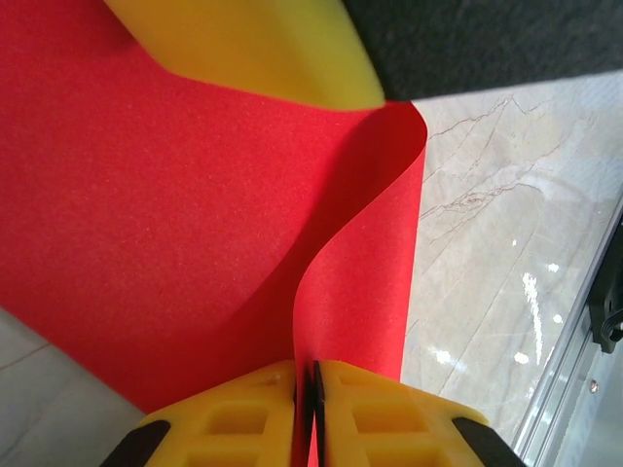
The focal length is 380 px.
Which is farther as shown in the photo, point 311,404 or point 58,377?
point 311,404

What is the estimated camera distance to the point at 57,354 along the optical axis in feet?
0.20

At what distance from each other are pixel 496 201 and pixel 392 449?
129mm

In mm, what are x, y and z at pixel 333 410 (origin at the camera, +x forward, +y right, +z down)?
(65, 5, 30)

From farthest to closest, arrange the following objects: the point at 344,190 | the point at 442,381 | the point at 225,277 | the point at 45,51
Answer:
the point at 442,381
the point at 344,190
the point at 225,277
the point at 45,51

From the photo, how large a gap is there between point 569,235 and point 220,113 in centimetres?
23.4

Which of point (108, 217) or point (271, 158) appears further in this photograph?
point (271, 158)

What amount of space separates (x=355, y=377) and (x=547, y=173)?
17.0cm

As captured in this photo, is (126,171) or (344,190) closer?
(126,171)

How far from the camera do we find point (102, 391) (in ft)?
0.22

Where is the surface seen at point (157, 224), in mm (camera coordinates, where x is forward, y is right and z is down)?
(68, -27, -2)

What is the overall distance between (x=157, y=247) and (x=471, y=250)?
0.12 meters

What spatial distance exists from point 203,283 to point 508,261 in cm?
14.9

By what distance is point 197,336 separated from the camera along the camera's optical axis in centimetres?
7.6

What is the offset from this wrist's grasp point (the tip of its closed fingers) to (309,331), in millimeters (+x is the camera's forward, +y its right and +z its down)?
(1, 0, -12)

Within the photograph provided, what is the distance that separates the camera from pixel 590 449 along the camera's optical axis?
1.070 ft

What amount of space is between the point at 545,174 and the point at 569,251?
0.07 m

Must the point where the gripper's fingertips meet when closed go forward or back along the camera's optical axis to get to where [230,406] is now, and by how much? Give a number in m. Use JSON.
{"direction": "back", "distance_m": 0.023}

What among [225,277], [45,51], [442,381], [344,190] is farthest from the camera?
[442,381]

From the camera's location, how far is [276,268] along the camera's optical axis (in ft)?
0.28

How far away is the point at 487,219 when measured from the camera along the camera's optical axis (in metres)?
0.15

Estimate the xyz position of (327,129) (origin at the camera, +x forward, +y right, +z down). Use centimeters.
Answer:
(9.4, 0.5, -2.6)

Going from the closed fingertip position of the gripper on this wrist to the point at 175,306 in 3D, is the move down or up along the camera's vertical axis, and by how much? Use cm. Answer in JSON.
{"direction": "up", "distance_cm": 2.2}

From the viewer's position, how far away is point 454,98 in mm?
128

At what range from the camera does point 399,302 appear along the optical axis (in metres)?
0.11

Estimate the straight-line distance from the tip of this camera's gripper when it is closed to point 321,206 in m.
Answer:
0.04

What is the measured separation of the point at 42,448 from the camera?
0.202 feet
